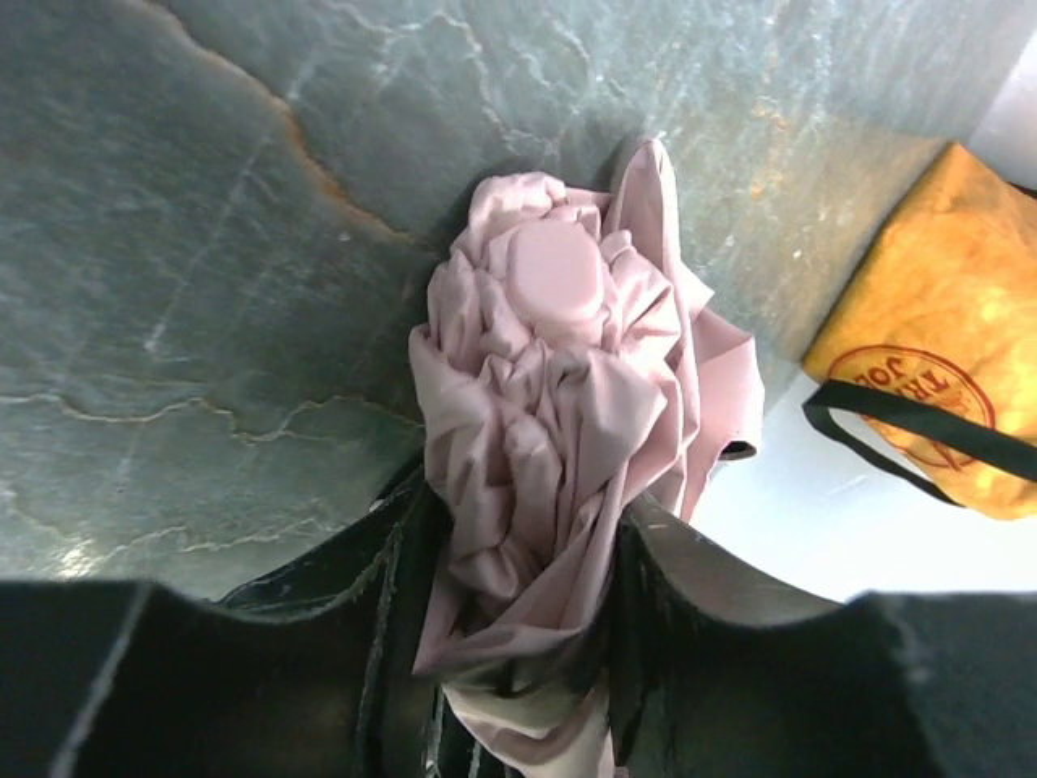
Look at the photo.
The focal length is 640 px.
Straight-line distance, the rounded pink end cap at [556, 287] to the pink fabric at [556, 422]: 2.3 cm.
The width of the rounded pink end cap at [556, 287] is 1.6 cm.
Judging by eye, the rounded pink end cap at [556, 287] is 10.9 cm from the camera.
